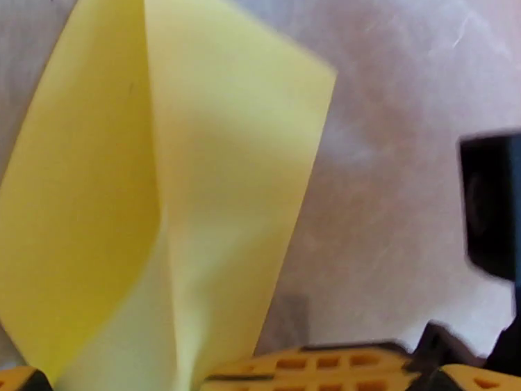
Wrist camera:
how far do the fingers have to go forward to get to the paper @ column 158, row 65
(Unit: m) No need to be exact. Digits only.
0.07

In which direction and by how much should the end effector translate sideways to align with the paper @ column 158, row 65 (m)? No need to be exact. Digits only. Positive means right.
-0.01

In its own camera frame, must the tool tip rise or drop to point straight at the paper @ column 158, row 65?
up

